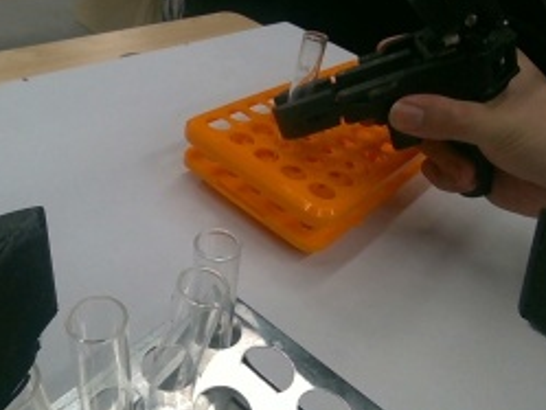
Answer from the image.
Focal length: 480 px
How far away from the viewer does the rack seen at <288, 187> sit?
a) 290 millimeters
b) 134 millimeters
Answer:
a
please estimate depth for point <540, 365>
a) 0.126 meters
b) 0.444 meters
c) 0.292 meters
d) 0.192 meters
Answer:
c
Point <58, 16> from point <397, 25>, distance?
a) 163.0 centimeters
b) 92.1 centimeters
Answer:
a
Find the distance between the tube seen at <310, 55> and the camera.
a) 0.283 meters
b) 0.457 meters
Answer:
a
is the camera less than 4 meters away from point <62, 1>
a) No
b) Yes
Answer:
b
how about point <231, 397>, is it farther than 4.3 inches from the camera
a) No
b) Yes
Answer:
b
